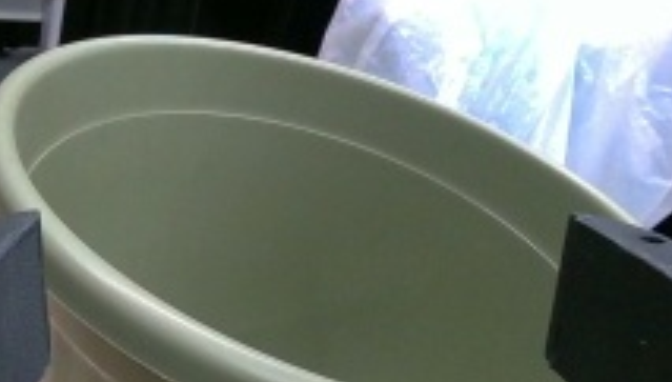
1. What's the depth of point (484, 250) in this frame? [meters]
about 0.288 meters
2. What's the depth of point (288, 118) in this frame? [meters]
about 0.301 meters
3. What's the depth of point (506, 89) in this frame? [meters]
about 0.354 meters
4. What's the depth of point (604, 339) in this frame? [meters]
about 0.096 meters
